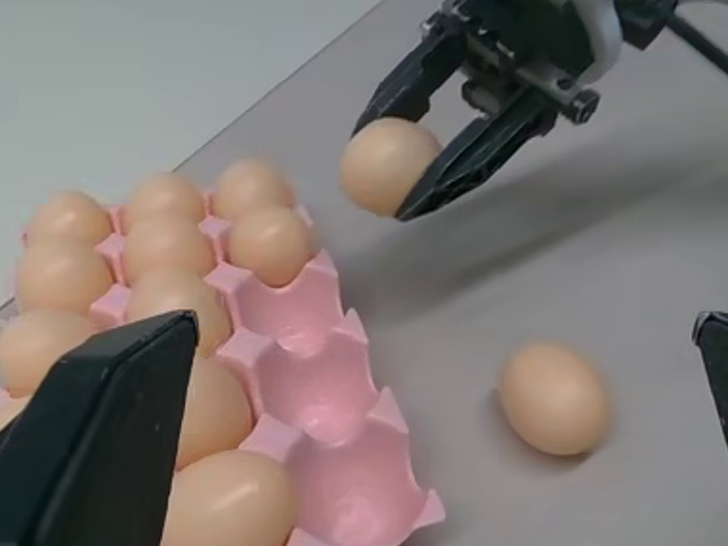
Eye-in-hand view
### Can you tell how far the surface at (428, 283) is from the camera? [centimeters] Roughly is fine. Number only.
37

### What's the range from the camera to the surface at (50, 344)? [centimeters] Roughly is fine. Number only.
28

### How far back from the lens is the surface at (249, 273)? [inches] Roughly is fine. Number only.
13

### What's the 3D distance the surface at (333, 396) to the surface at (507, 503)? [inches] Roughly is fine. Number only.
3

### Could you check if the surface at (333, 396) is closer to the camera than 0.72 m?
Yes

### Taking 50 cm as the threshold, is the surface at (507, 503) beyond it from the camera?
No

